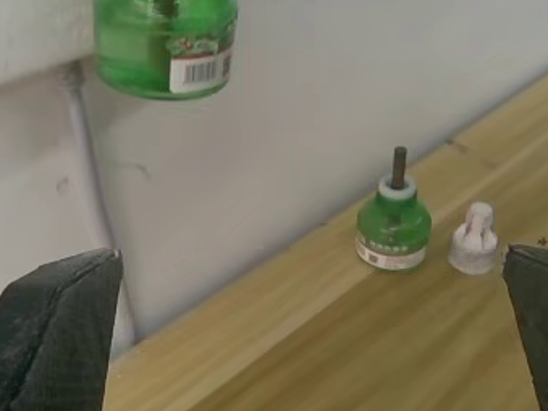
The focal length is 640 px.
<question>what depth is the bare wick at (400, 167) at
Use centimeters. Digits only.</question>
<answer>36.1</answer>
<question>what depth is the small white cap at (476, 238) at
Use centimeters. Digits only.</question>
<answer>37.2</answer>
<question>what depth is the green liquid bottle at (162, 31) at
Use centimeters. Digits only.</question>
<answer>18.0</answer>
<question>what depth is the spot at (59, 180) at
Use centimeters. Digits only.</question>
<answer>27.8</answer>
